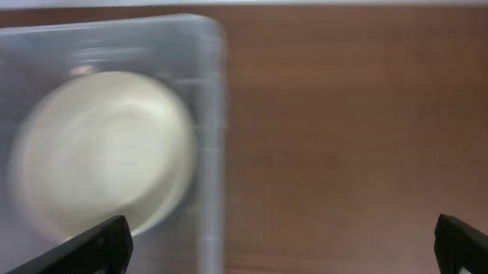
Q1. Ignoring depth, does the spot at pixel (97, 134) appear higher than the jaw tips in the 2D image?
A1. Yes.

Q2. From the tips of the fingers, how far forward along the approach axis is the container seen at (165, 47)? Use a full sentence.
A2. Along where the gripper points, the separation between its tips and the container is 31 centimeters.

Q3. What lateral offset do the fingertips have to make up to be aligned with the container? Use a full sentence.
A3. The lateral shift required before the jaws line up with the container is 14 centimeters left.

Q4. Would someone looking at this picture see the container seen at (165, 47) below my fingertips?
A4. No.

